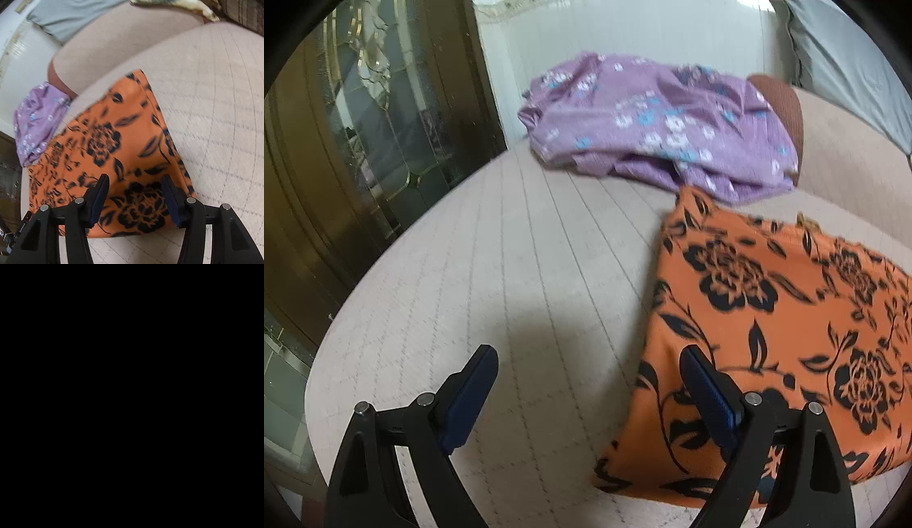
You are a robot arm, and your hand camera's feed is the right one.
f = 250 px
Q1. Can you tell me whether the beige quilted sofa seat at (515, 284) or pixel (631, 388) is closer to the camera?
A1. pixel (631, 388)

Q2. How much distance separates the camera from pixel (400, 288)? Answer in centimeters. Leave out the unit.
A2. 22.8

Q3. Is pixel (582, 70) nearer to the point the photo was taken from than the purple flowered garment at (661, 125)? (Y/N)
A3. N.

